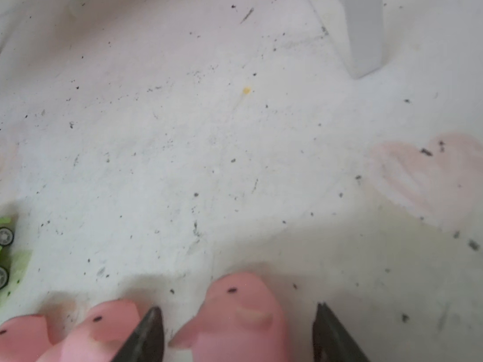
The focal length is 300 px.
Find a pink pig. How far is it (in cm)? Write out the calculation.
Pixel: (235, 335)
Edge pixels: (192, 351), (287, 333)
Span in the image = √((287 − 192)² + (351 − 333)²) = 97 px
Actual span ≈ 2.8 cm
Depth = focal length × actual span ÷ span in the image = 300 × 2.8 ÷ 97 = 8.7 cm
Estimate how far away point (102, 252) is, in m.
0.149
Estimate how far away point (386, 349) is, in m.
0.091
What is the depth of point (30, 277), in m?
0.162
